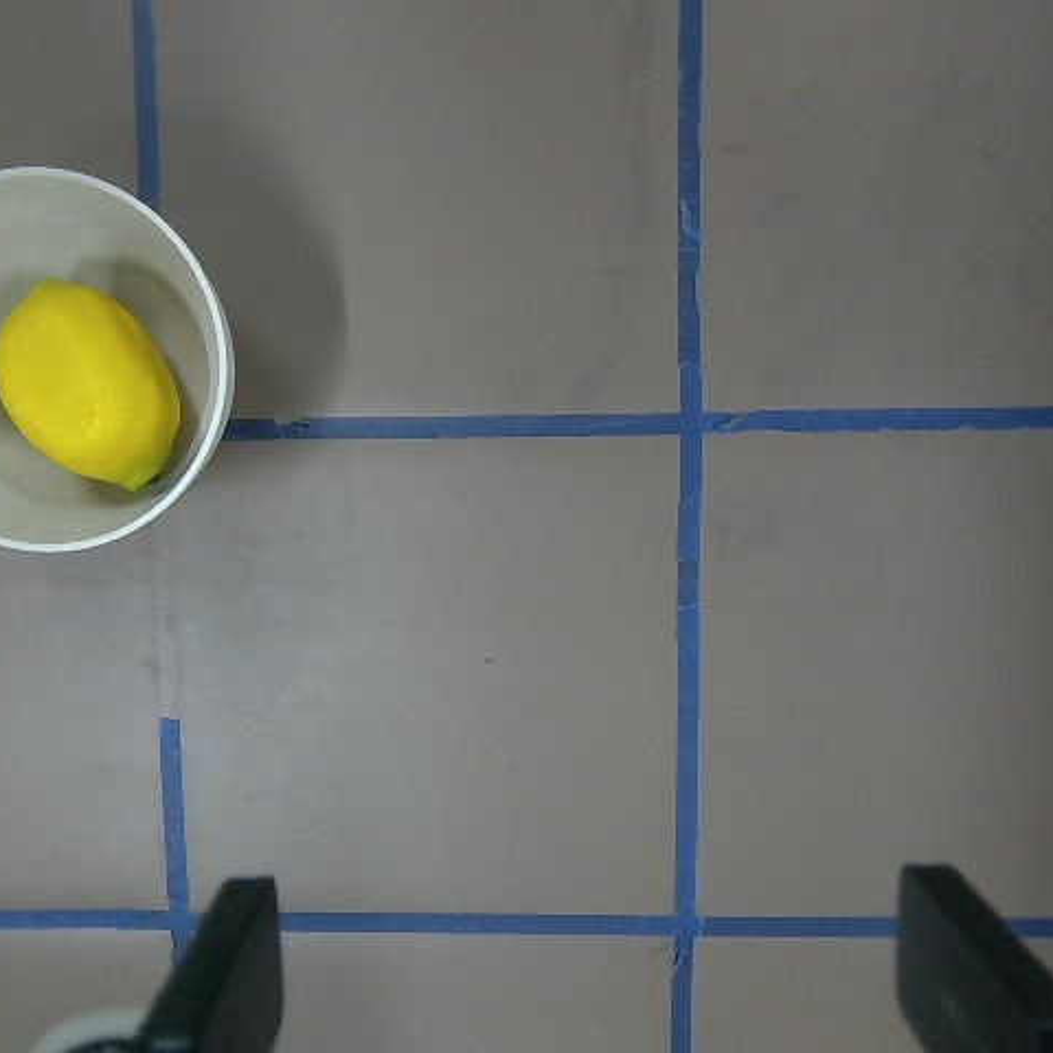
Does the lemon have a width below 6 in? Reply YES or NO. YES
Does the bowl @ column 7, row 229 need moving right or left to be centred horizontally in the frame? right
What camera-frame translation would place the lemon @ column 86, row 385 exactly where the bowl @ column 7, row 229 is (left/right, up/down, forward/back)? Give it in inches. left: 1.5 in / up: 2.6 in / forward: 0.4 in
